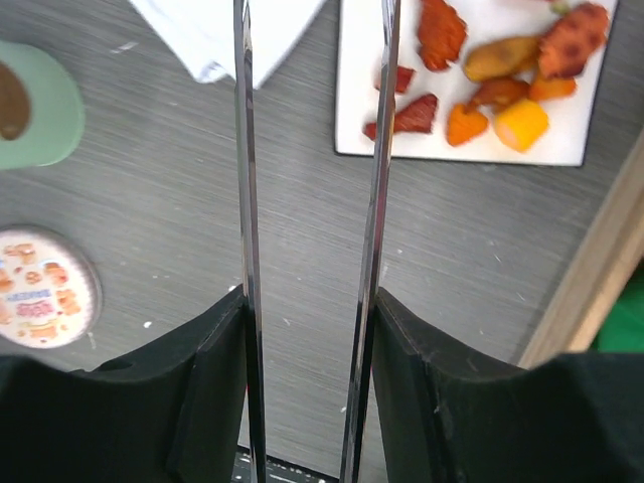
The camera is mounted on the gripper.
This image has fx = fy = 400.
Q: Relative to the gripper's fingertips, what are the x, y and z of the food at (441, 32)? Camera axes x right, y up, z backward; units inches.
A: (3.8, 7.1, -5.9)
